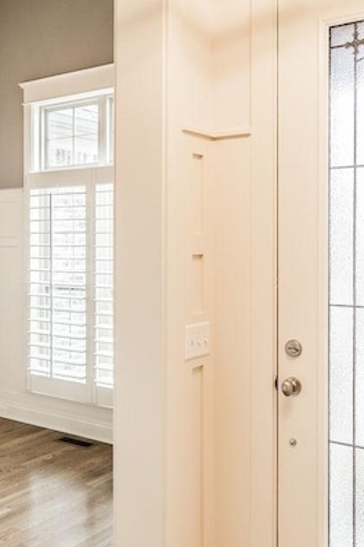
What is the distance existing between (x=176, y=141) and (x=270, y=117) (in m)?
0.35

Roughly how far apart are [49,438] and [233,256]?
2962 millimetres

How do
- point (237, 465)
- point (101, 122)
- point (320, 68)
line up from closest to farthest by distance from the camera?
point (320, 68) → point (237, 465) → point (101, 122)

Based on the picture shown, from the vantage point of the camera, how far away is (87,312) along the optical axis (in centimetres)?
477

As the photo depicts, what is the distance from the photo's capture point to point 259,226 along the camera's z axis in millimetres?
2392

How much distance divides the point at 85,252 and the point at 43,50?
1602mm

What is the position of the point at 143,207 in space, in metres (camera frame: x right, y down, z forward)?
(-0.13, -0.24, 2.32)

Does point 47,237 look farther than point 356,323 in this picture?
Yes

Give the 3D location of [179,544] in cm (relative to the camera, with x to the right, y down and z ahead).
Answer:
(0, 91, 249)

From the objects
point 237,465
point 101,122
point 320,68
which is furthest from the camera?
point 101,122

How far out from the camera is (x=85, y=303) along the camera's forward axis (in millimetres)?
4800

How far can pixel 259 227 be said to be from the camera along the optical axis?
2393mm

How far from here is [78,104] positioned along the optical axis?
4.83m

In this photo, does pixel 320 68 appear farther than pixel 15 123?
No

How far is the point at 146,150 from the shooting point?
228 centimetres

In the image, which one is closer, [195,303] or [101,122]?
[195,303]

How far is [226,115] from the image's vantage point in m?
2.44

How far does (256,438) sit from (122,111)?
4.16ft

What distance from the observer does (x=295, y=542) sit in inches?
97.3

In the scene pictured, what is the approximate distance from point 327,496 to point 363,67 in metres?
1.45

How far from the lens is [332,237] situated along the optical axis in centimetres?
226

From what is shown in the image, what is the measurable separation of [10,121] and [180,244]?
3.35m

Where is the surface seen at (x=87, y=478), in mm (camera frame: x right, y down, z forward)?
(-549, 1170, 4219)
